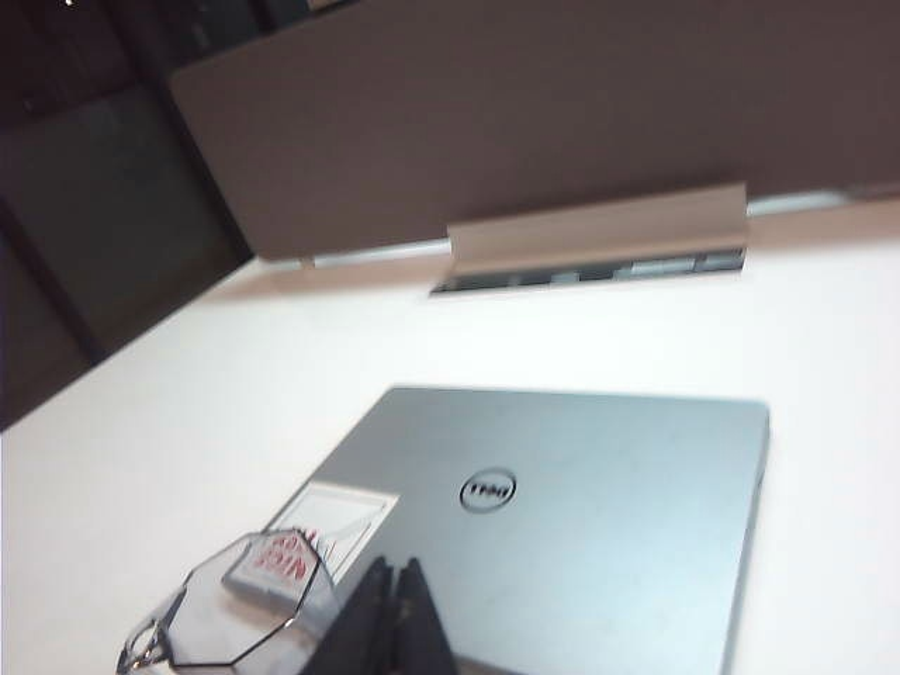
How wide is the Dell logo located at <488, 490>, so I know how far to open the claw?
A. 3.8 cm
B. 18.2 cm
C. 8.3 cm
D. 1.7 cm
A

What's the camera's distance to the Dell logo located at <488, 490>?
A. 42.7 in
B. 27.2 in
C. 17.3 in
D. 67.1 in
C

